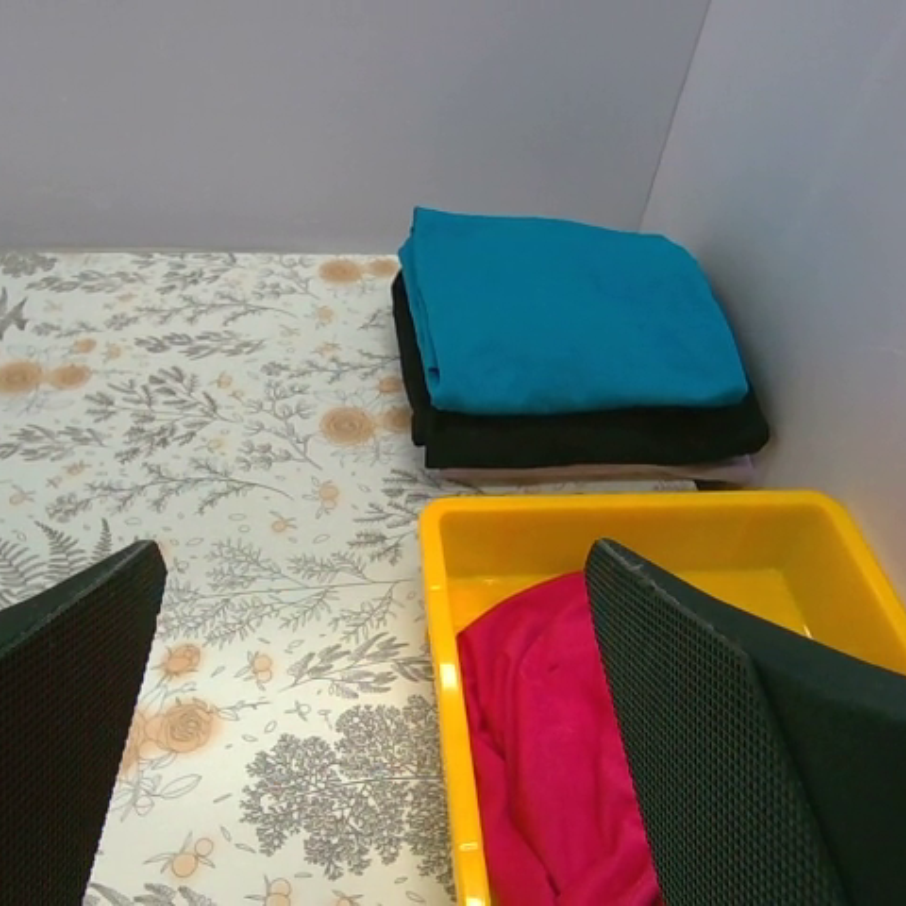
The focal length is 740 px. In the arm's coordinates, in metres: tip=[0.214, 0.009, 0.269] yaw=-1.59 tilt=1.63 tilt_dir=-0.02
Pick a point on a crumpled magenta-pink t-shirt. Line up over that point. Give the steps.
Crumpled magenta-pink t-shirt: pixel (569, 746)
Going straight down, the gripper lands at: (365, 895)
Error right in the picture ≈ 0.095 m
Error up in the picture ≈ 0.056 m
Picture right, in the arm's axes = (cos(yaw), sin(yaw)) = (cos(-1.59), sin(-1.59)) = (-0.019, -1.000)
Picture up, in the arm's axes = (-sin(yaw), cos(yaw)) = (1.000, -0.019)
Move = error right × picture right + error up × picture up = 0.095 × (-0.019, -1.000) + 0.056 × (1.000, -0.019) = (0.054, -0.096) m
New position = tip + move = (0.214, 0.009) + (0.054, -0.096) = (0.268, -0.087) m
Distance to move = √(0.054² + (-0.096)²) = 0.110 m
Lined up to begin with (within 0.02 m)? 0.110 ≥ 0.02, so no
